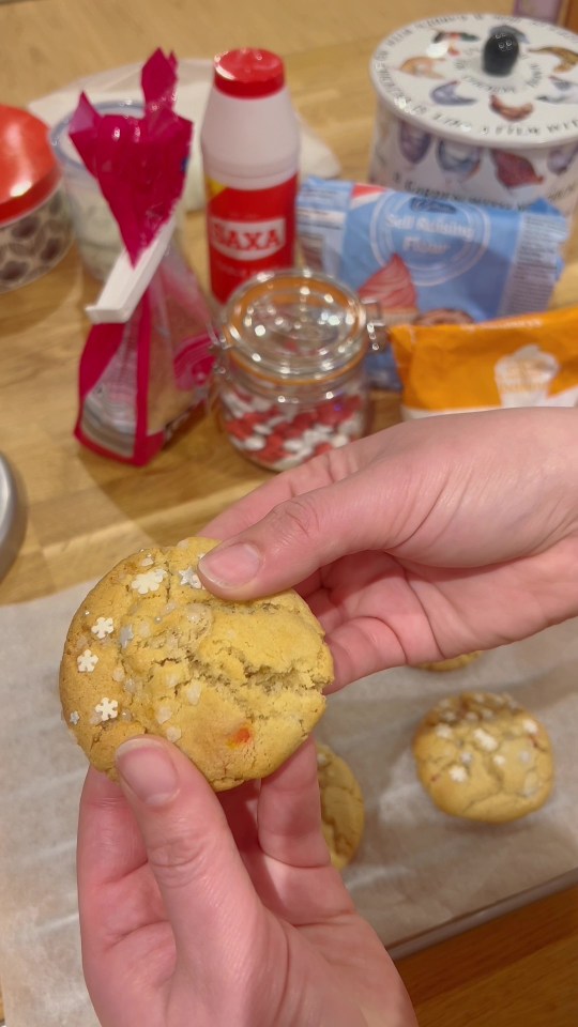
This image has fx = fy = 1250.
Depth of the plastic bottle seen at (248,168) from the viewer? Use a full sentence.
Along the camera's viewing axis, the plastic bottle seen at (248,168) is 0.814 meters out.
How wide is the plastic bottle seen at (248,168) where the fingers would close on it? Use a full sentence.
The real width of the plastic bottle seen at (248,168) is roughly 0.060 meters.
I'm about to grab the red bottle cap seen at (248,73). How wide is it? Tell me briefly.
The red bottle cap seen at (248,73) measures 0.044 meters across.
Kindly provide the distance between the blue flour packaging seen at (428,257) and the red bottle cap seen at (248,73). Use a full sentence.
The distance separating the blue flour packaging seen at (428,257) and the red bottle cap seen at (248,73) is roughly 0.165 meters.
